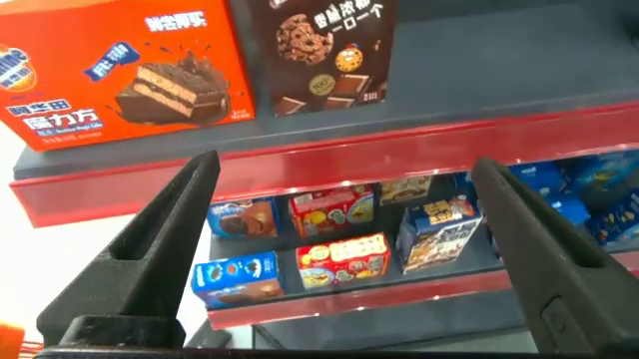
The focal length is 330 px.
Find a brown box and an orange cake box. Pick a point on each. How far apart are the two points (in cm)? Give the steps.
Brown box: pixel (324, 38), depth ~ 20.4 cm
Orange cake box: pixel (123, 69), depth ~ 20.3 cm
Gap in the image plane ~ 12.8 cm
Depth gap = 20.4 - 20.3 = 0.1 cm
Straight-line distance = sqrt(gap in the image plane**2 + depth gap**2) = sqrt(12.8**2 + 0.1**2) = 12.8 cm
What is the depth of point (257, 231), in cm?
62.4
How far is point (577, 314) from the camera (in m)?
0.07
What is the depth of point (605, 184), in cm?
61.0
